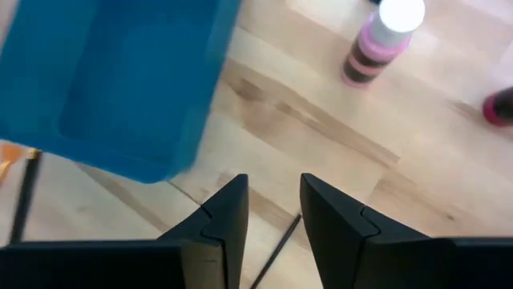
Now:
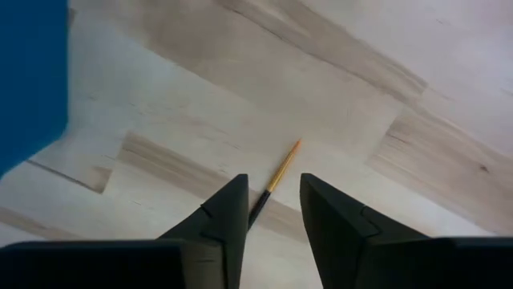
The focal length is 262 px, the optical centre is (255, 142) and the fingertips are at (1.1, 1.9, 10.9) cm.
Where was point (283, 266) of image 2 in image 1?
[305, 277]
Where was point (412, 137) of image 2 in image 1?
[394, 190]
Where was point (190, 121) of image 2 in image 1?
[260, 169]
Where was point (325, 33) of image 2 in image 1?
[335, 126]
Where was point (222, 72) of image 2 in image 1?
[280, 143]
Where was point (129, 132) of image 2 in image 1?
[225, 170]
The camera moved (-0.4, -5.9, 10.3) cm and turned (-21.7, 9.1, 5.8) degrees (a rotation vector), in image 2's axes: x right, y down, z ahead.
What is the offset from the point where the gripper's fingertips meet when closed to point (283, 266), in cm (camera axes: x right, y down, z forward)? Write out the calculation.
Same point in image 1: (305, 277)
Lens distortion: small
Without the rotation = (305, 277) rotated by (21.7, -9.1, -5.8) degrees = (266, 163)
Parallax in y = 163 - 266 = -103 px
Pixels from centre = 163 - 142 = 21 px
Depth = (focal length * move down - pixels from centre * move ahead) / parallax = (262 * (-5.9) - 21 * 10.3) / (-103) = (-1545.8 - 216.3) / (-103) = -1762.1 / (-103) = 17.1 cm
Right of the camera = (x - centre x) * depth / focal length = (283 - 255) * 17.1 / 262 = 1.8 cm
Down from the camera = (y - centre y) * depth / focal length = (266 - 142) * 17.1 / 262 = 8.1 cm
Offset = (right, down, depth) - fingertips = (1.8, 8.1, 17.1) - (1.1, 1.9, 10.9) = (0.7, 6.2, 6.2) cm
Between the fingers? no
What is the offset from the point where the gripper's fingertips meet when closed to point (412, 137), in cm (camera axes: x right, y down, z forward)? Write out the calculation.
Same point in image 1: (394, 190)
Lens distortion: small
Without the rotation = (394, 190) rotated by (21.7, -9.1, -5.8) degrees = (344, 78)
Parallax in x = 344 - 412 = -68 px
Pixels from centre = 344 - 255 = 89 px
Depth = (focal length * move right - pixels from centre * move ahead) / parallax = (262 * (-0.4) - 89 * 10.3) / (-68) = (-104.8 - 916.7) / (-68) = -1021.5 / (-68) = 15.0 cm
Right of the camera = (x - centre x) * depth / focal length = (412 - 255) * 15.0 / 262 = 9.0 cm
Down from the camera = (y - centre y) * depth / focal length = (137 - 142) * 15.0 / 262 = -0.3 cm
Offset = (right, down, depth) - fingertips = (9.0, -0.3, 15.0) - (1.1, 1.9, 10.9) = (7.9, -2.2, 4.1) cm
Between the fingers? no
